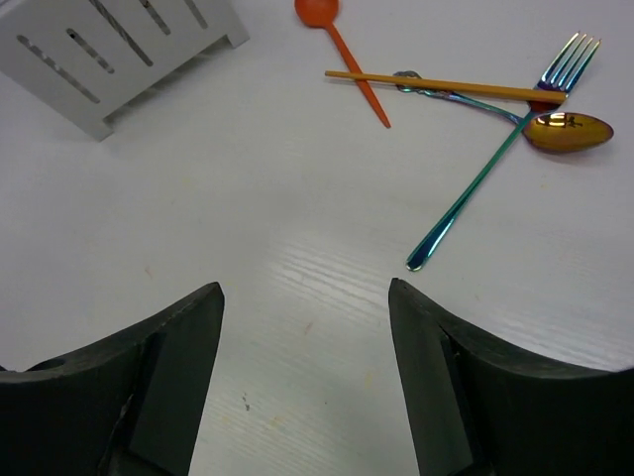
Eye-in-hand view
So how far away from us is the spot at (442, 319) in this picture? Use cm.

10.2 cm

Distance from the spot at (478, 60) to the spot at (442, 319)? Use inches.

11.3 in

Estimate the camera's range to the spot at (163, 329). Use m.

0.096 m

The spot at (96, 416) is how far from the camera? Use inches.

2.6 in

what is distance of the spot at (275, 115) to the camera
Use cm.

35.1 cm

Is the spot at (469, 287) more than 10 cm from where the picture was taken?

yes

